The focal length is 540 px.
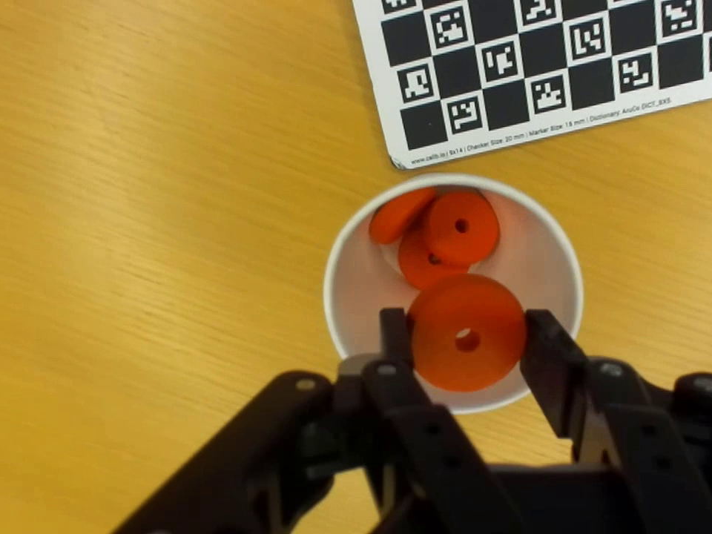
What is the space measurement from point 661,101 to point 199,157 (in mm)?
232

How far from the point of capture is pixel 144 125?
0.946 feet

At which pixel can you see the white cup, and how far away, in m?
[358, 304], 0.230 m

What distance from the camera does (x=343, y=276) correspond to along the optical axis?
0.689 ft

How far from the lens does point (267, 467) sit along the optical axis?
0.10 meters

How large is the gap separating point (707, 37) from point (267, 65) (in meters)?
0.21

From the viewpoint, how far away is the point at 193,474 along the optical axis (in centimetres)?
9.2

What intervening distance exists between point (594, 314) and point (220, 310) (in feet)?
0.69

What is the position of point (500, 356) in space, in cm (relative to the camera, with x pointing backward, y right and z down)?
(-16.1, 4.3, 2.7)

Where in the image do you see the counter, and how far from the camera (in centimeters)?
(115,222), 30.7 centimeters

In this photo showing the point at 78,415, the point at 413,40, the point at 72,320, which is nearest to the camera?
the point at 413,40

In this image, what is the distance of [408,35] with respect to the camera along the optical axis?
0.25m

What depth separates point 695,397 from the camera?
0.11 meters

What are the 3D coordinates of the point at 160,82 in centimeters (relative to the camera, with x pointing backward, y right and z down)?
(-28.1, -10.0, -9.4)

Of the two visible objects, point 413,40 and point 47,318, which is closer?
point 413,40

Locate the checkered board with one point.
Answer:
(589, 81)

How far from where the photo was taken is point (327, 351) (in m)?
0.32

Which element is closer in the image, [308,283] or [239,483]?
[239,483]

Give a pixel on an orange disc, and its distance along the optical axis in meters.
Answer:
[444,364], 0.161 meters

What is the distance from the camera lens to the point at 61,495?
14.64 inches

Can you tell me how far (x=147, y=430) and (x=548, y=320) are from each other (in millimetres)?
284
